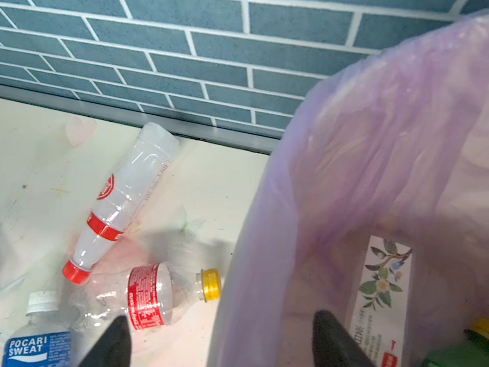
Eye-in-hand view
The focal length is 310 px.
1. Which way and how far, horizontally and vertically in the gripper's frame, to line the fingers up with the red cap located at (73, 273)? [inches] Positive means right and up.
[-6.9, -8.2]
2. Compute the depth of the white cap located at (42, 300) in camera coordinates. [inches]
15.5
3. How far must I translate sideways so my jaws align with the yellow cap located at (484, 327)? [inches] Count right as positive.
+8.5
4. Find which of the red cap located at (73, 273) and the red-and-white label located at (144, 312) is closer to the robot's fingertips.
red-and-white label
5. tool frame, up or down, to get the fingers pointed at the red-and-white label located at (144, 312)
down
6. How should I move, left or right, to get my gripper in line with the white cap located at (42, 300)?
left
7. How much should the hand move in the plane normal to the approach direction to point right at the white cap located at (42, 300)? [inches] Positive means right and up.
[-8.7, -9.8]
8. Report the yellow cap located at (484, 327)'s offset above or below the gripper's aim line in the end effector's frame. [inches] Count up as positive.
-5.7
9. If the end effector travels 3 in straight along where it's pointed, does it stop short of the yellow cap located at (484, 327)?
Yep.
